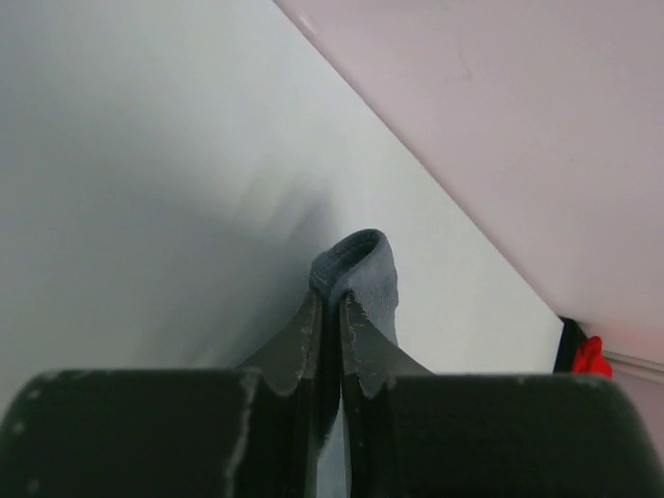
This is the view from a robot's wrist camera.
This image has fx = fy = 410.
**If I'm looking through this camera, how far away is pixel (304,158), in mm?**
159

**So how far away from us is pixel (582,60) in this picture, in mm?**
121

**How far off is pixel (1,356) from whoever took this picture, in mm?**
95

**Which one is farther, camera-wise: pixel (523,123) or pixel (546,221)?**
pixel (546,221)

